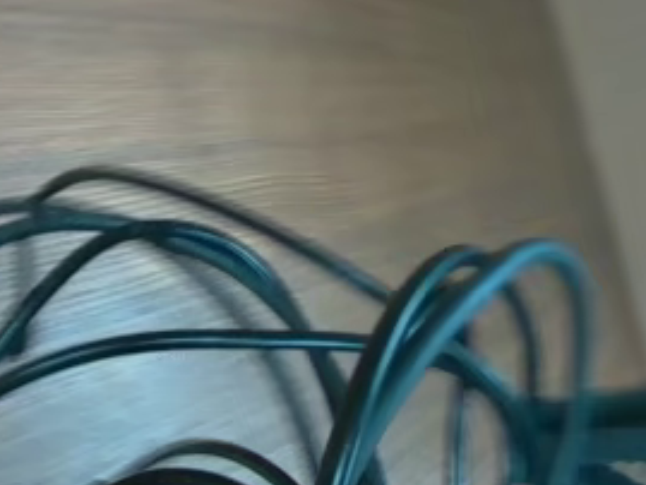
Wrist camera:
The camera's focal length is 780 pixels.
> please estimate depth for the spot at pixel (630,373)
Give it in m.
Approximately 0.752 m.
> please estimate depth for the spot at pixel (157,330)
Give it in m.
Approximately 0.305 m.
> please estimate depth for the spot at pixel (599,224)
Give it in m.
Approximately 0.775 m.
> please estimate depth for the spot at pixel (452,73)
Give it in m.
Approximately 0.575 m.
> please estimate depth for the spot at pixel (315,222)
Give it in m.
Approximately 0.404 m.
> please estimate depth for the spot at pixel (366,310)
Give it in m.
Approximately 0.423 m.
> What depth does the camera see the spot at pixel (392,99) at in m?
It's about 0.495 m away.
